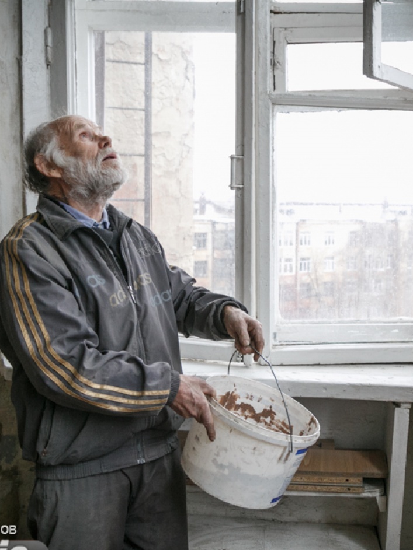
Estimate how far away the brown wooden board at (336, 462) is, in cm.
185.5
